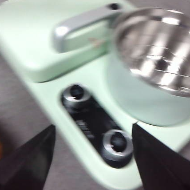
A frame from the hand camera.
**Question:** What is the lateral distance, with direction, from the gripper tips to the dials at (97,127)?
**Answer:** Right: 0.4 centimeters.

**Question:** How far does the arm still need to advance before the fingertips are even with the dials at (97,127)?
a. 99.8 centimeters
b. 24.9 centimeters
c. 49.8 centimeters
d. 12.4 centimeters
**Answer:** d

